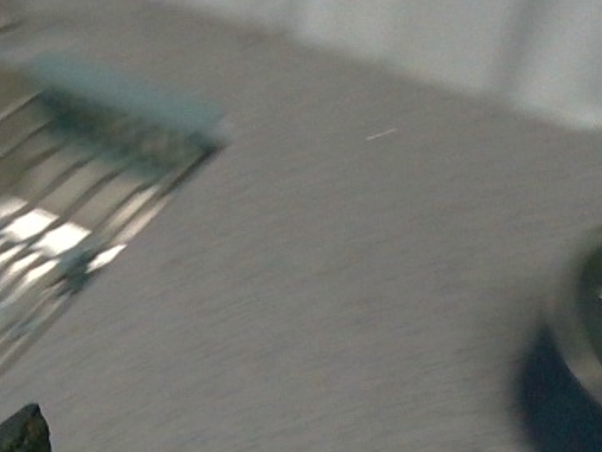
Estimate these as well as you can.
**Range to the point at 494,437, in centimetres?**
38.1 cm

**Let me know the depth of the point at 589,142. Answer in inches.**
24.6 in

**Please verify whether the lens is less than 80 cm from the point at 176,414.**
Yes

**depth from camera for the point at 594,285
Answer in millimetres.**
385 mm

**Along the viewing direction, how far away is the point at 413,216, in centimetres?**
52.6 cm

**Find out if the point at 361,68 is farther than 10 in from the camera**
Yes

